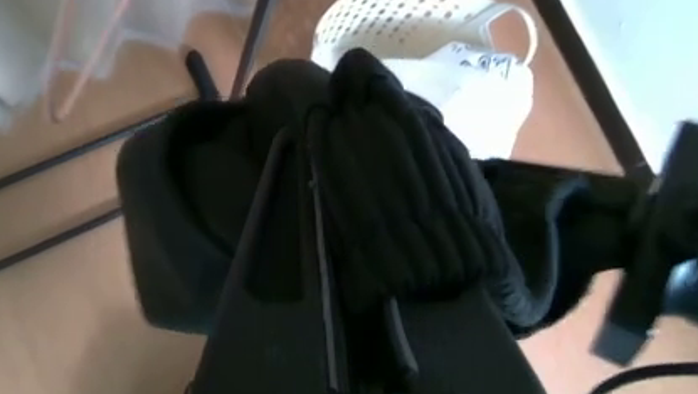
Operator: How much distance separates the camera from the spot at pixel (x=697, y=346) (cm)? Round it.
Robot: 157 centimetres
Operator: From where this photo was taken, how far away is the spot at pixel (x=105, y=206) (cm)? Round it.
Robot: 119 centimetres
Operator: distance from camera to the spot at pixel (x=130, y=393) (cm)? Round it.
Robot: 115 centimetres
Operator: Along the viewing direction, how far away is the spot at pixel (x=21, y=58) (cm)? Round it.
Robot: 101 centimetres
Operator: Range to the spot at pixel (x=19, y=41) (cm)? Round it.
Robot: 96 centimetres
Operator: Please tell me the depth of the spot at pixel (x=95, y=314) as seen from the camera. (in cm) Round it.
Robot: 116 centimetres
